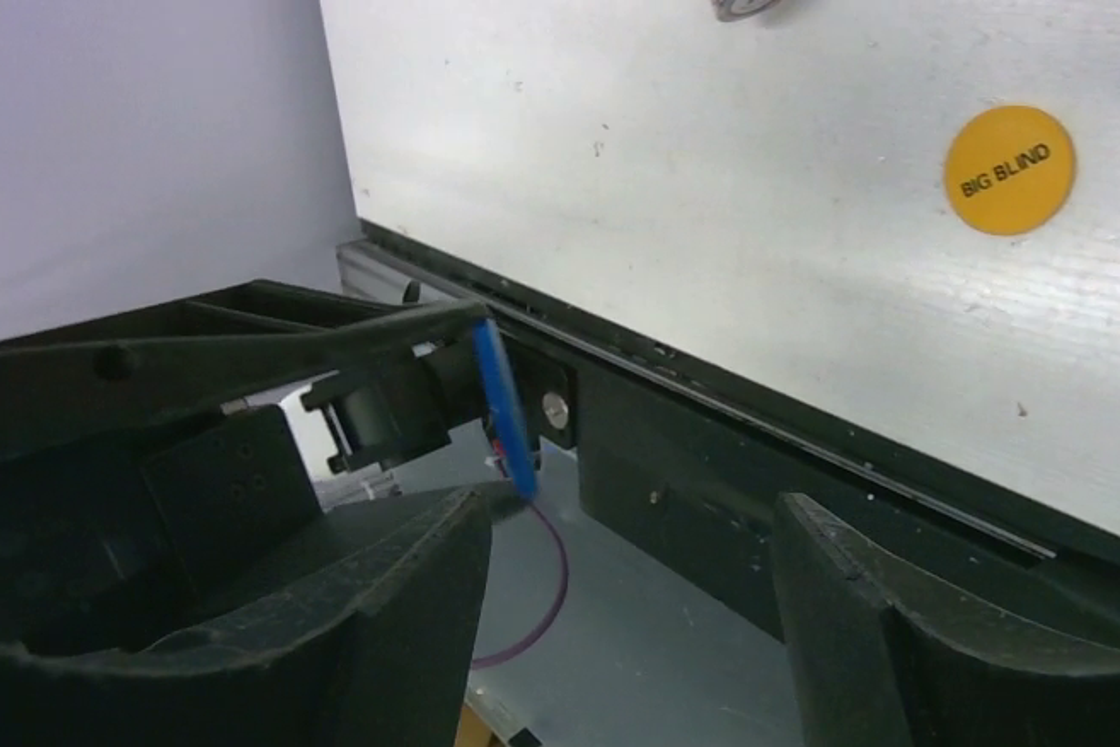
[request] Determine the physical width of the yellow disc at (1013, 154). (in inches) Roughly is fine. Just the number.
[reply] 2
